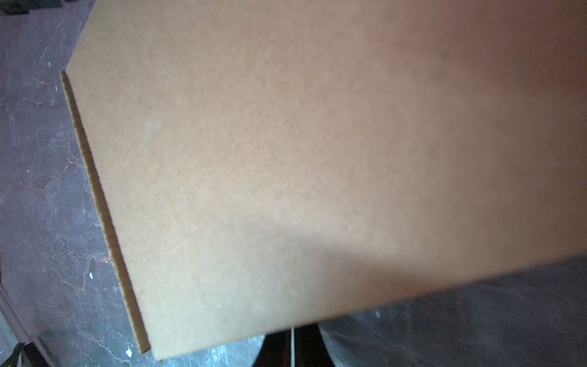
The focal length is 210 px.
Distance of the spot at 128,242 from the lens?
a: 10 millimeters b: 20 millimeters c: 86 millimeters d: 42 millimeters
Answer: c
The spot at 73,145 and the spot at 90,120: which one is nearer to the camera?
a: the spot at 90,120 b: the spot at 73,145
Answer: a
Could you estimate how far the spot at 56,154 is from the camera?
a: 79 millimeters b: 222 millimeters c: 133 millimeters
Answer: b
